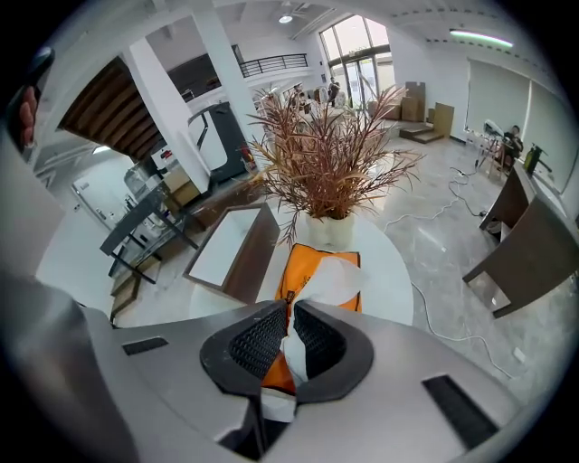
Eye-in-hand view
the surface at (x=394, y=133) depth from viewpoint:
222.4 cm
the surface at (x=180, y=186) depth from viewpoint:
143.7 cm
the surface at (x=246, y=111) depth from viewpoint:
111.8 cm
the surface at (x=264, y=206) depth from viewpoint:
28.5 cm
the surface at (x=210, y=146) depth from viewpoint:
150.3 cm
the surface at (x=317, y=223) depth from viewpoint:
24.7 cm
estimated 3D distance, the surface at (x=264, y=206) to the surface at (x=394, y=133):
382.2 cm
